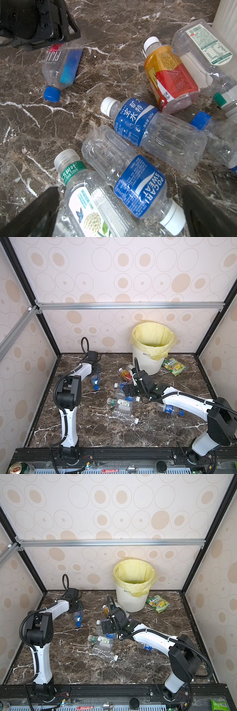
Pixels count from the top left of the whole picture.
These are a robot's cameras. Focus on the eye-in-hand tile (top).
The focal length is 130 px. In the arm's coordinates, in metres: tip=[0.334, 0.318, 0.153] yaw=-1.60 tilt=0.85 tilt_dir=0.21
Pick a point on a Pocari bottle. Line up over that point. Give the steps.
Pocari bottle: at (140, 185)
Where the gripper would land: (134, 183)
Offset right in the picture ≈ 0.007 m
Offset up in the picture ≈ -0.002 m
Picture right, in the arm's axes = (cos(yaw), sin(yaw)) = (cos(-1.60), sin(-1.60)) = (-0.029, -1.000)
Picture up, in the arm's axes = (-sin(yaw), cos(yaw)) = (1.000, -0.029)
Move = offset right * picture right + offset up * picture up = 0.007 * (-0.029, -1.000) + (-0.002) * (1.000, -0.029) = (-0.002, -0.007) m
New position = tip + move = (0.334, 0.318) + (-0.002, -0.007) = (0.332, 0.311) m
Length of the move = sqrt((-0.002)^2 + (-0.007)^2) = 0.007 m
Lined up to begin with (within 0.02 m)? 0.007 < 0.02, so yes
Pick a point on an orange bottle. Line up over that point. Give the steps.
Orange bottle: at (169, 80)
Where the gripper would land: (134, 183)
Offset right in the picture ≈ 0.056 m
Offset up in the picture ≈ 0.130 m
Picture right, in the arm's axes = (cos(yaw), sin(yaw)) = (cos(-1.60), sin(-1.60)) = (-0.029, -1.000)
Picture up, in the arm's axes = (-sin(yaw), cos(yaw)) = (1.000, -0.029)
Move = offset right * picture right + offset up * picture up = 0.056 * (-0.029, -1.000) + 0.130 * (1.000, -0.029) = (0.128, -0.060) m
New position = tip + move = (0.334, 0.318) + (0.128, -0.060) = (0.462, 0.258) m
Length of the move = sqrt(0.128^2 + (-0.060)^2) = 0.141 m
Lined up to begin with (within 0.02 m)? 0.141 >= 0.02, so no
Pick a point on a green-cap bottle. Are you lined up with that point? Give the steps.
Green-cap bottle: at (82, 195)
Where the gripper would land: (134, 183)
Offset right in the picture ≈ -0.072 m
Offset up in the picture ≈ -0.015 m
Picture right, in the arm's axes = (cos(yaw), sin(yaw)) = (cos(-1.60), sin(-1.60)) = (-0.029, -1.000)
Picture up, in the arm's axes = (-sin(yaw), cos(yaw)) = (1.000, -0.029)
Move = offset right * picture right + offset up * picture up = -0.072 * (-0.029, -1.000) + (-0.015) * (1.000, -0.029) = (-0.013, 0.072) m
New position = tip + move = (0.334, 0.318) + (-0.013, 0.072) = (0.321, 0.390) m
Length of the move = sqrt((-0.013)^2 + 0.072^2) = 0.073 m
Lined up (within 0.02 m)? 0.073 >= 0.02, so no
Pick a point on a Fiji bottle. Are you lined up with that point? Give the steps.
Fiji bottle: at (62, 65)
Where the gripper would land: (134, 183)
Offset right in the picture ≈ -0.145 m
Offset up in the picture ≈ 0.206 m
Picture right, in the arm's axes = (cos(yaw), sin(yaw)) = (cos(-1.60), sin(-1.60)) = (-0.029, -1.000)
Picture up, in the arm's axes = (-sin(yaw), cos(yaw)) = (1.000, -0.029)
Move = offset right * picture right + offset up * picture up = -0.145 * (-0.029, -1.000) + 0.206 * (1.000, -0.029) = (0.210, 0.139) m
New position = tip + move = (0.334, 0.318) + (0.210, 0.139) = (0.544, 0.457) m
Length of the move = sqrt(0.210^2 + 0.139^2) = 0.252 m
Lined up (within 0.02 m)? 0.252 >= 0.02, so no
